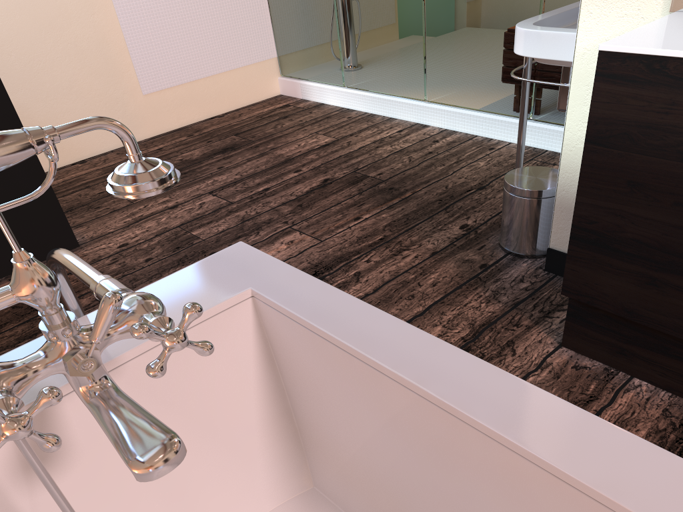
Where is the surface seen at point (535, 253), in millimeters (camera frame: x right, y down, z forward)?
(703, -94, 2146)

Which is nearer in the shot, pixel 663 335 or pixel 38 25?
pixel 663 335

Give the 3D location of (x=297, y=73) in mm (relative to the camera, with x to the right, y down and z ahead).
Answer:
(-314, -1463, 4181)

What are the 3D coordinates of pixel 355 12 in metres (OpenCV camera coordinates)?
(0.08, -1.60, 3.54)

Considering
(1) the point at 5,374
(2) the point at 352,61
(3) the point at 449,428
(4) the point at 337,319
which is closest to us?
(1) the point at 5,374

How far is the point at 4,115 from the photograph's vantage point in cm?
220

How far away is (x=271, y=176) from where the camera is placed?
10.0ft

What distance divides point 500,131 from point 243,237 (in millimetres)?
1545

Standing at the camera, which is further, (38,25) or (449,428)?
(38,25)

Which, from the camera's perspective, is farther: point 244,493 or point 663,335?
point 663,335

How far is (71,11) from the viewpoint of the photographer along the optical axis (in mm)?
3245

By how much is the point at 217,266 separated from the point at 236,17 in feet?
11.3

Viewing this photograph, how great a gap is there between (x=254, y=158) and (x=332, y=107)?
0.93 meters

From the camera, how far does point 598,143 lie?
1.32 meters

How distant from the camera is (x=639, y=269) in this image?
4.59 feet

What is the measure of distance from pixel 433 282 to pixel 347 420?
1242 mm

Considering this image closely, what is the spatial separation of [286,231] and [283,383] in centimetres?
156

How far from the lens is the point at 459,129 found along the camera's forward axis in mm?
3350

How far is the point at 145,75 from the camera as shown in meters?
3.64

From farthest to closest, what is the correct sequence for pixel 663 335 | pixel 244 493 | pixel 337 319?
pixel 663 335, pixel 244 493, pixel 337 319

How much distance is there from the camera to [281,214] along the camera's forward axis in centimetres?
267

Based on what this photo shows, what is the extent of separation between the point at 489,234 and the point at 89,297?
156cm

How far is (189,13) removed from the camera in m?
3.70
